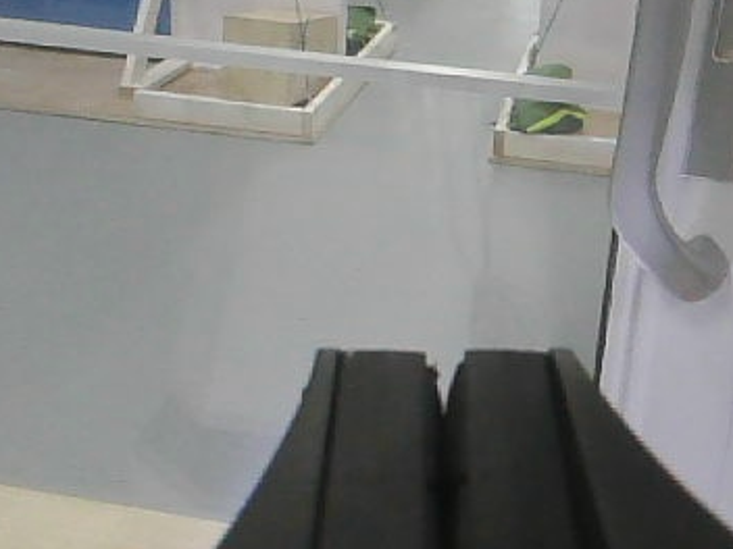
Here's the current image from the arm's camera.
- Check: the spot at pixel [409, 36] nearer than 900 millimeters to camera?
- Yes.
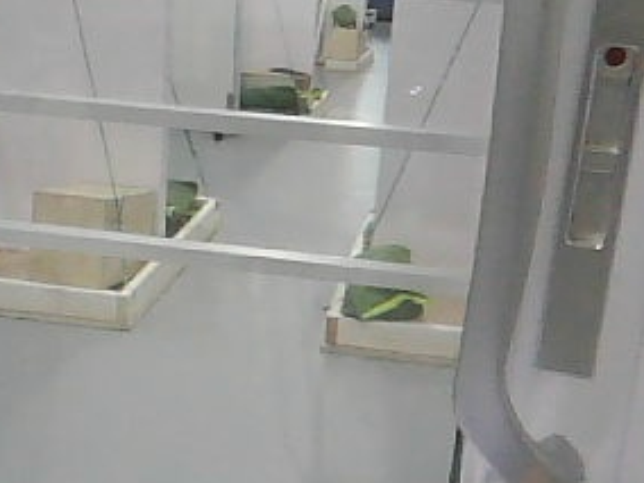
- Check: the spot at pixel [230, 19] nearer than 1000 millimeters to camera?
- Yes.
